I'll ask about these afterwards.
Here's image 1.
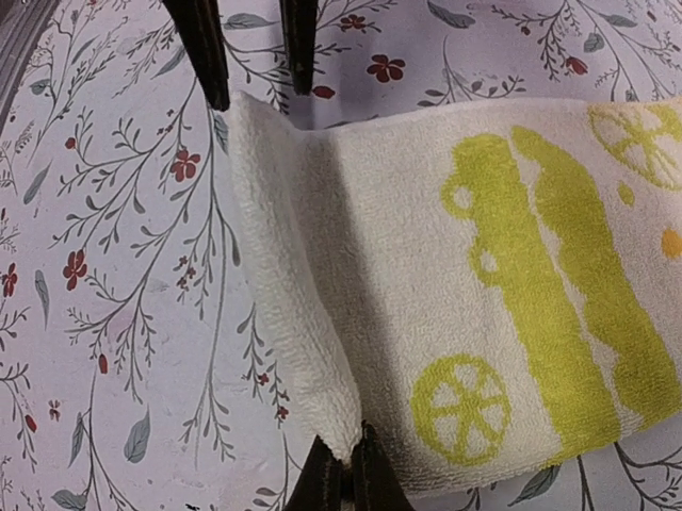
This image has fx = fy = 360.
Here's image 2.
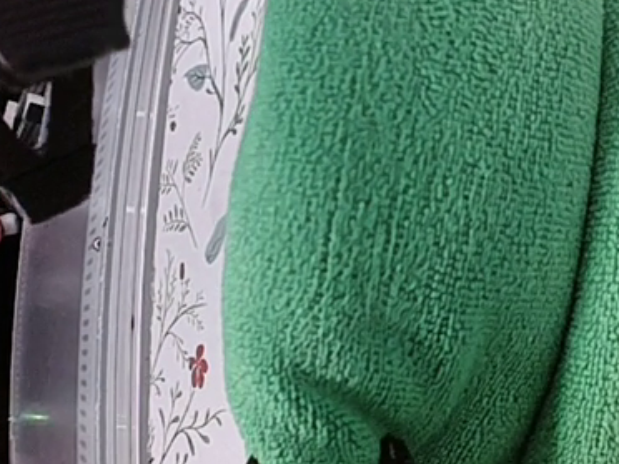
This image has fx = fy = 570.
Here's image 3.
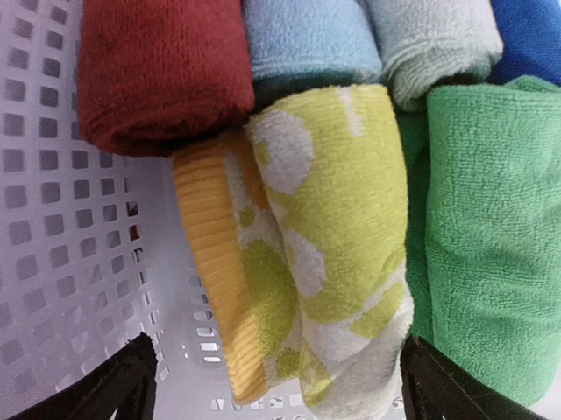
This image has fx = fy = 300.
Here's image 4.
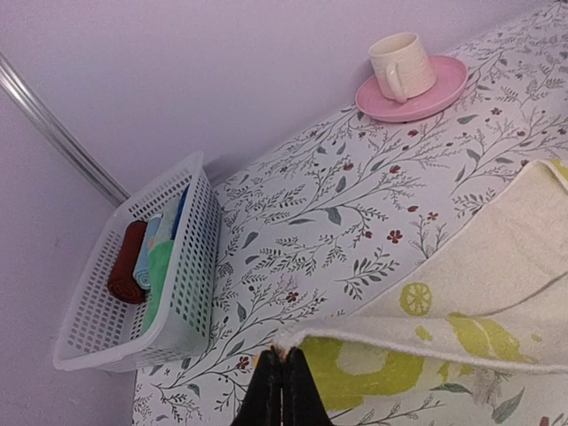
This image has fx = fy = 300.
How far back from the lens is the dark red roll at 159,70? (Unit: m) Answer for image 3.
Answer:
0.065 meters.
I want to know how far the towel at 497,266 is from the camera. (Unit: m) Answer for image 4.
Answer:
0.213 meters.
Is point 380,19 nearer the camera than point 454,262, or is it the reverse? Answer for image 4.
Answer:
Point 454,262.
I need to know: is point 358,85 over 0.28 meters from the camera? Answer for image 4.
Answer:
Yes.
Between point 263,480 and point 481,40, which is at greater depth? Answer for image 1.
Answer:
Point 481,40.
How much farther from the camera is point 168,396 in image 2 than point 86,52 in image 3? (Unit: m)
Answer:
0.198 meters.
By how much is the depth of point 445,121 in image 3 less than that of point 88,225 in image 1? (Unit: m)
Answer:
0.059 meters.
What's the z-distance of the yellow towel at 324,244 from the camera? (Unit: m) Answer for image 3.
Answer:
0.089 meters.
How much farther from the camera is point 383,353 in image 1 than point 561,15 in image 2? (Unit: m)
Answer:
0.024 meters.
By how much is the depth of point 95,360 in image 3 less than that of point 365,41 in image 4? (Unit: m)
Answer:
0.407 meters.
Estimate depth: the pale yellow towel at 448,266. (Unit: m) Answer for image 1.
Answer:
0.108 meters.
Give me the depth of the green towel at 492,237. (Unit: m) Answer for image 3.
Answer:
0.089 meters.
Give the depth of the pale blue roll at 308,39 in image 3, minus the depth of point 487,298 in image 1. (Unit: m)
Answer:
-0.022 meters.
